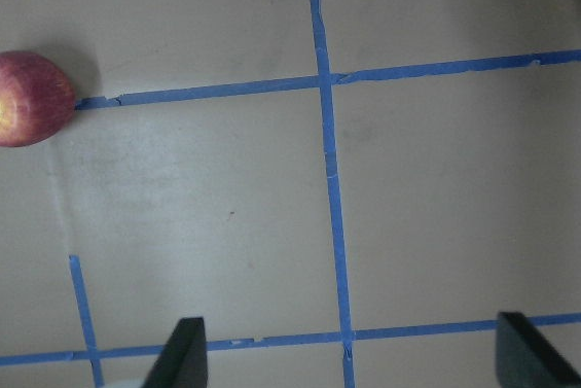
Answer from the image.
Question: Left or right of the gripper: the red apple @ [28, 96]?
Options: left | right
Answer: left

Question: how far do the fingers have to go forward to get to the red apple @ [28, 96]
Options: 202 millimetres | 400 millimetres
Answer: 202 millimetres

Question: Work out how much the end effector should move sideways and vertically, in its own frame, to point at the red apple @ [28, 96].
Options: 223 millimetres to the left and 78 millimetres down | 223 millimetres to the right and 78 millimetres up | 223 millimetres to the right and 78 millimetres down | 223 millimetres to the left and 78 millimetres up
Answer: 223 millimetres to the left and 78 millimetres up

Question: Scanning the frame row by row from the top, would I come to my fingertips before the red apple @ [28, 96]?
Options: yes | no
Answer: no

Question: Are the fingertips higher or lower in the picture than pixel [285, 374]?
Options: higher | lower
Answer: higher

